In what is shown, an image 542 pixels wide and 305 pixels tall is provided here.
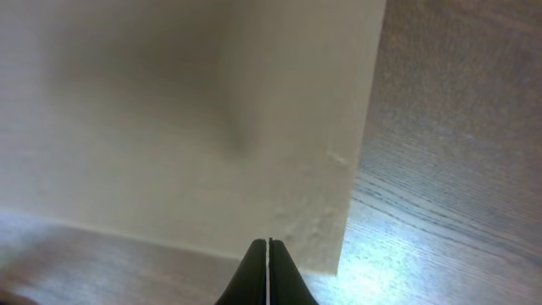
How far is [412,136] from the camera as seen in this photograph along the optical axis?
234mm

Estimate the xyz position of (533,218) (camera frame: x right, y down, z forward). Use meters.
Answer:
(0.236, 0.059, 0.243)

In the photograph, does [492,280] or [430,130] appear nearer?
[430,130]

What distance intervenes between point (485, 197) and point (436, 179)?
4.7cm

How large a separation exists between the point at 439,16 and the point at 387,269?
232 mm

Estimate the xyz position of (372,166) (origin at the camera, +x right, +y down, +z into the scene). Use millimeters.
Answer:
(93, 13, 246)

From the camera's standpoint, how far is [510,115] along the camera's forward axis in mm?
220

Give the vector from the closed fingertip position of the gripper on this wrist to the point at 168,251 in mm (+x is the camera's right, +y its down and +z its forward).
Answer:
(-108, 74, 204)

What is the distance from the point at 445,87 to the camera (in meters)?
0.220

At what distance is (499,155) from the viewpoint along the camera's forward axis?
0.756 ft

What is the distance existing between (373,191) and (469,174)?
0.268ft

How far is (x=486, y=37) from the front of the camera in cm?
20.7

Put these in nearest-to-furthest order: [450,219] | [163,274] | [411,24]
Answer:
[411,24] → [450,219] → [163,274]

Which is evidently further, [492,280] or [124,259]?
[124,259]

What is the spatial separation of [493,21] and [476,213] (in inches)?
6.32

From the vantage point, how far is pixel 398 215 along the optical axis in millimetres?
257

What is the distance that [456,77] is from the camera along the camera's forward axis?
0.217 metres

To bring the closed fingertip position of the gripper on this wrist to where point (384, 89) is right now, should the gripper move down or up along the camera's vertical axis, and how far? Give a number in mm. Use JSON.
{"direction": "up", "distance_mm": 86}

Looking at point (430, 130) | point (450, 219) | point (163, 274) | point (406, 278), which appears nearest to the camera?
point (430, 130)

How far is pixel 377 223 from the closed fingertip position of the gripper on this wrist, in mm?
199

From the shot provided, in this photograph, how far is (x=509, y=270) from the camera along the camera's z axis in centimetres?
26.0

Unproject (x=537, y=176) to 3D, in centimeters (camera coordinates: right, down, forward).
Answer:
(22.9, 2.1, 23.2)

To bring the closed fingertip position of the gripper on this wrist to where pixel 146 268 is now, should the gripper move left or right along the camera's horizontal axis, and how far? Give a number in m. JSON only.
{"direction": "left", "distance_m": 0.138}

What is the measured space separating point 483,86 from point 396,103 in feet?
0.217

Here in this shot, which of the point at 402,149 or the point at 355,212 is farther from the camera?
the point at 355,212

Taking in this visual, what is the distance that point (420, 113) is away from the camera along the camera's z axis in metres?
0.228

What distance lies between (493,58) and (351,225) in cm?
17.9
